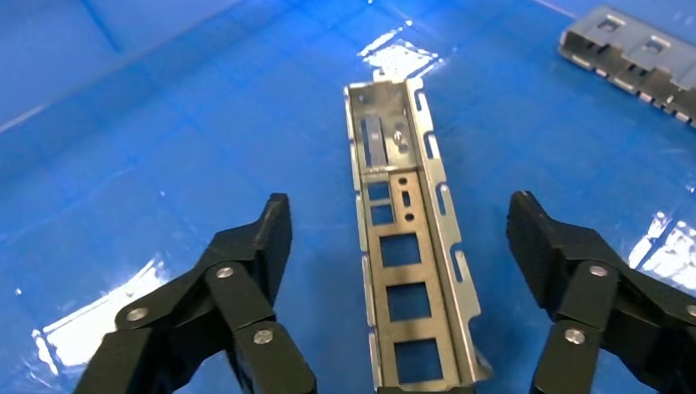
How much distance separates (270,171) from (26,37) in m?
0.134

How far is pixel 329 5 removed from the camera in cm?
26.0

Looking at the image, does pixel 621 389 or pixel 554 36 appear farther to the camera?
pixel 554 36

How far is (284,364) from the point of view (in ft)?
0.281

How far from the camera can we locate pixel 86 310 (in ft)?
0.606

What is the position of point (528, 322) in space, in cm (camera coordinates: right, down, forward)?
(6.8, 4.7, 16.1)

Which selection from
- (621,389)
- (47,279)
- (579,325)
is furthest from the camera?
(47,279)

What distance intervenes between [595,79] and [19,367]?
0.283m

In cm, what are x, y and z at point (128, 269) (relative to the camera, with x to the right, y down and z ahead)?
(-9.3, 3.1, 19.2)

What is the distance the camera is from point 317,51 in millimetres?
242

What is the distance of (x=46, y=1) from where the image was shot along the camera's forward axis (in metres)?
0.211

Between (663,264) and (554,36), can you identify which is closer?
(663,264)

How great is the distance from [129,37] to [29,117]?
2.67 inches

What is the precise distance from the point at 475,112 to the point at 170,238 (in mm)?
153

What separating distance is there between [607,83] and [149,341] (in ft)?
0.735

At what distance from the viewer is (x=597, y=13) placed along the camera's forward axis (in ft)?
0.709

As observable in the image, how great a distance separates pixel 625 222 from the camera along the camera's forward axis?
174mm

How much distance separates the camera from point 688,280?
15.9 cm

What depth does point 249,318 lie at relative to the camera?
0.099 meters

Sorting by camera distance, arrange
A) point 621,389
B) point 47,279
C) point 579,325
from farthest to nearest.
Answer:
point 47,279 → point 621,389 → point 579,325

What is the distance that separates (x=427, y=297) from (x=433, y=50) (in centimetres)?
13.7

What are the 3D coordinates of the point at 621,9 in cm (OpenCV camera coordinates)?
(14.5, -10.0, 22.1)

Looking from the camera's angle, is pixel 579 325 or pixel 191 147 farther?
pixel 191 147
